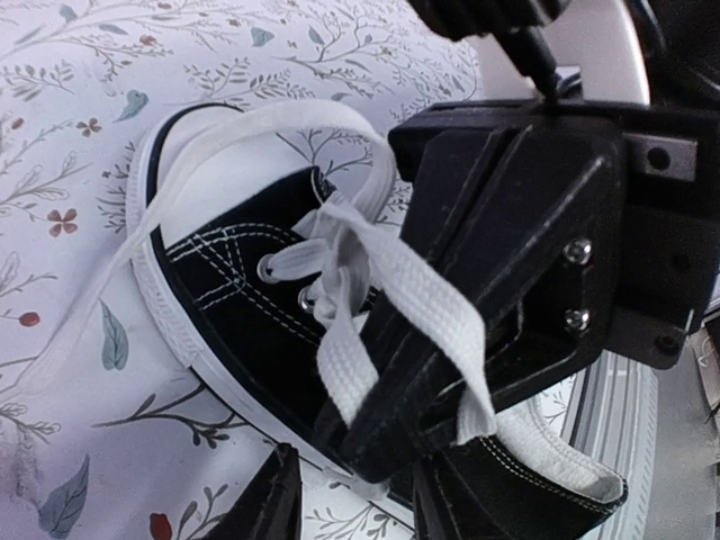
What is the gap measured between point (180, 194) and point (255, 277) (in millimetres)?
38

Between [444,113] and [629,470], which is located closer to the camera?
[444,113]

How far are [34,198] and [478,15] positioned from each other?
0.168 metres

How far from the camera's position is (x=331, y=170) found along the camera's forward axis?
0.711 ft

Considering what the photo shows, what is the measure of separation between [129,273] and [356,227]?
0.103 meters

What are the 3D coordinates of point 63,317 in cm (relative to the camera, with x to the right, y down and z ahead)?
(-10.4, 1.9, 10.8)

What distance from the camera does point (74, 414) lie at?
0.097 meters

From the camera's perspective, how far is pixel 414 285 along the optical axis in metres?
0.065

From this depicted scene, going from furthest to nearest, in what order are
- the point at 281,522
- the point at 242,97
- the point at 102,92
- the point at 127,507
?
the point at 242,97 → the point at 102,92 → the point at 127,507 → the point at 281,522

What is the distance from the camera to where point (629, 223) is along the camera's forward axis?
0.256 ft

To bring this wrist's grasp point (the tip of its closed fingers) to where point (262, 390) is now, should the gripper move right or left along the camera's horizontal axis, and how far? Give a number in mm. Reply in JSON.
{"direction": "left", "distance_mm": 30}

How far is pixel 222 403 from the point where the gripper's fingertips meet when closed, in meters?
0.060

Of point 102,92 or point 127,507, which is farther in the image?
point 102,92

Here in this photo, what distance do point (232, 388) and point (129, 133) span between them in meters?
0.131

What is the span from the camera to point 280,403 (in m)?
0.113

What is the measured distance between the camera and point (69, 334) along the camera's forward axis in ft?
0.352

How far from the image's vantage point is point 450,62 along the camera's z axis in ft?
1.439

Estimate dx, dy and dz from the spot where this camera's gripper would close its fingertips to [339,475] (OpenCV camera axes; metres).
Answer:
(-0.007, 0.024, 0.031)

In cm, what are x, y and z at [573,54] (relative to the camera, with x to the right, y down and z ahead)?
(5.4, -5.2, 7.5)

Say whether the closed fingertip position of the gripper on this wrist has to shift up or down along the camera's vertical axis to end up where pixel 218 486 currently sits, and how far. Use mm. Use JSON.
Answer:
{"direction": "down", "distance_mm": 25}

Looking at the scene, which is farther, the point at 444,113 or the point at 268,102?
the point at 268,102

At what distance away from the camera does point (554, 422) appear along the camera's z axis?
0.218 metres

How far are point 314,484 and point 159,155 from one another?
13.3 centimetres

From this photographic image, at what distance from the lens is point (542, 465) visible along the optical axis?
0.132 m

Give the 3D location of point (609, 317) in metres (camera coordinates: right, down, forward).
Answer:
(0.069, 0.014, 0.089)

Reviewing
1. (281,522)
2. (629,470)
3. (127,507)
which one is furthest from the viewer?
(629,470)

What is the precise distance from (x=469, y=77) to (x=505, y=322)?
45.7cm
